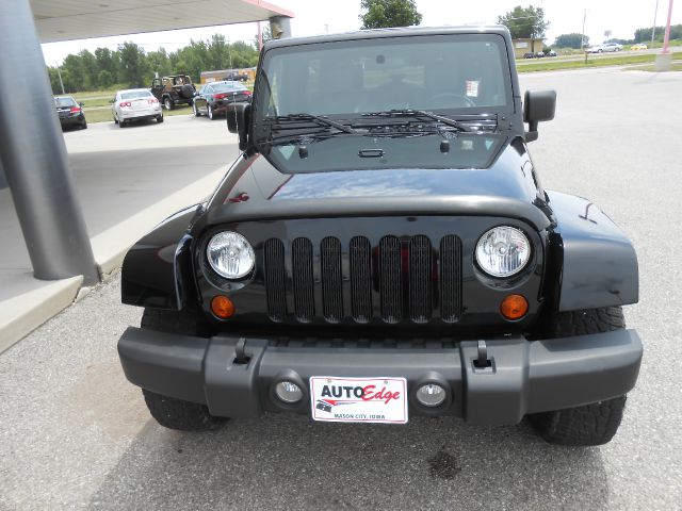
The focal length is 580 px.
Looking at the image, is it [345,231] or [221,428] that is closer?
[345,231]

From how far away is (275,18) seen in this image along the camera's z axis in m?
16.8

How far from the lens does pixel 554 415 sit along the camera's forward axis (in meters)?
2.30

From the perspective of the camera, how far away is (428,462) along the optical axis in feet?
8.01

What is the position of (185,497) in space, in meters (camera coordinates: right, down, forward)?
(-0.62, 0.97, 2.32)

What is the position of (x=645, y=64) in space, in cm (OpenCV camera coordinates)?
(1876, -1179, 3572)

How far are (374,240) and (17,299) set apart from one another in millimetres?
3235

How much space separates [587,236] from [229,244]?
1.30 m

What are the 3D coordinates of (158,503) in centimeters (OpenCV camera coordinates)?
(-72, 98, 230)

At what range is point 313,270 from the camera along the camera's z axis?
2076mm

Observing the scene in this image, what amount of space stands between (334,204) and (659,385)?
1.98 meters

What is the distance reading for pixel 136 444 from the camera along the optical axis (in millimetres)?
2674

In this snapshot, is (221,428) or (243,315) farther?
(221,428)

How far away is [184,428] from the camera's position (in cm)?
261

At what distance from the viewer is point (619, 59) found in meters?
46.9

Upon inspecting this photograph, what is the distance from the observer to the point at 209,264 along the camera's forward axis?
2182mm

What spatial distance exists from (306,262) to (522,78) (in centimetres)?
3340

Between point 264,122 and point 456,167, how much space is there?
138cm

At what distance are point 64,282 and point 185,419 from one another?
7.80ft

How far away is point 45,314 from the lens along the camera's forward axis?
410cm
